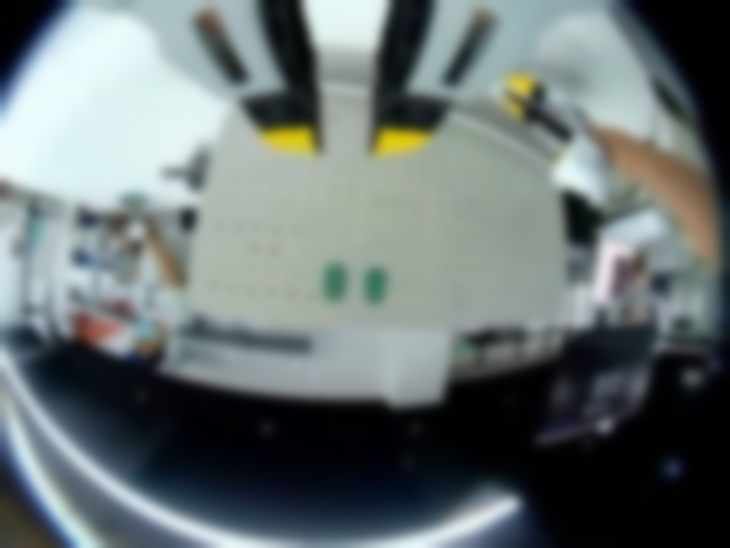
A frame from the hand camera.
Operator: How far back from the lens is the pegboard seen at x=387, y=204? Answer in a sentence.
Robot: Judging by eye, the pegboard seen at x=387, y=204 is 312 mm from the camera.
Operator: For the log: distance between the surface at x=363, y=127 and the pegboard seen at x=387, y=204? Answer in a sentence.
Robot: In the real scene, the surface at x=363, y=127 and the pegboard seen at x=387, y=204 are separated by 128 mm, point to point.
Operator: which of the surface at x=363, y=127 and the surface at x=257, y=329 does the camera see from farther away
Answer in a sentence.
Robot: Of the surface at x=363, y=127 and the surface at x=257, y=329, the more distant from the viewpoint is the surface at x=257, y=329.
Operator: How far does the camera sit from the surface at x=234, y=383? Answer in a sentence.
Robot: The distance between the lens and the surface at x=234, y=383 is 2525 mm.
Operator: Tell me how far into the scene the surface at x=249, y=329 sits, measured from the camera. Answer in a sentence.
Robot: The distance from the camera to the surface at x=249, y=329 is 2630 mm.
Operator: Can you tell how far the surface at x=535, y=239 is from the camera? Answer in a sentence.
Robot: The distance between the lens and the surface at x=535, y=239 is 363 mm.
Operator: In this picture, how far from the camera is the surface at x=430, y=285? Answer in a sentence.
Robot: The distance from the camera to the surface at x=430, y=285 is 317 mm.
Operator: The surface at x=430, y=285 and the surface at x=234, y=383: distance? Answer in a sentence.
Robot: The segment joining the surface at x=430, y=285 and the surface at x=234, y=383 has a length of 3060 mm.
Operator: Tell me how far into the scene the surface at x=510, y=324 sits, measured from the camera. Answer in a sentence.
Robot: The surface at x=510, y=324 appears at a camera distance of 341 mm.
